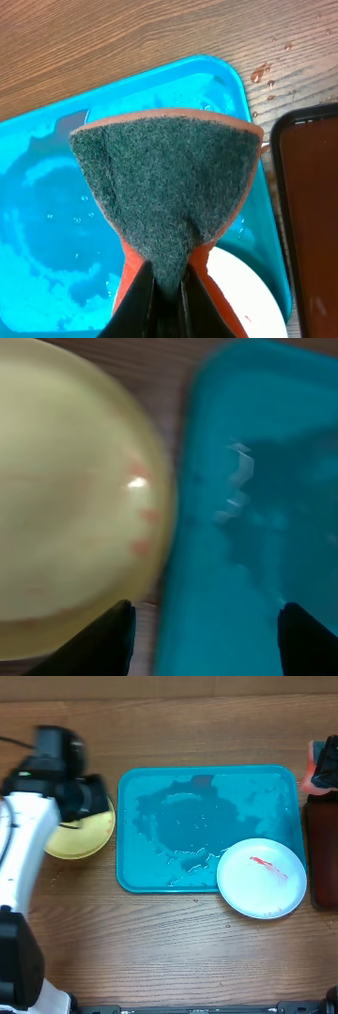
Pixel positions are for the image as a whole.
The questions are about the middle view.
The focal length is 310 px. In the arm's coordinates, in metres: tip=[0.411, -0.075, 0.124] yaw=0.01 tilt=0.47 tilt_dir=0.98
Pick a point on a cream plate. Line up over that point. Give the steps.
Cream plate: at (18, 499)
Where the gripper would land: (158, 543)
Gap right in the picture ≈ -0.087 m
Gap up in the picture ≈ 0.030 m
Picture right, in the arm's axes = (cos(yaw), sin(yaw)) = (cos(0.01), sin(0.01)) = (1.000, 0.010)
Picture up, in the arm's axes = (-sin(yaw), cos(yaw)) = (-0.010, 1.000)
Move = gap right · picture right + gap up · picture up = -0.087 · (1.000, 0.010) + 0.030 · (-0.010, 1.000) = (-0.087, 0.029) m
Target = tip + move = (0.411, -0.075) + (-0.087, 0.029) = (0.324, -0.046) m
Distance to move = √((-0.087)² + 0.029²) = 0.092 m
Lined up already (within 0.02 m)? 0.092 ≥ 0.02, so no
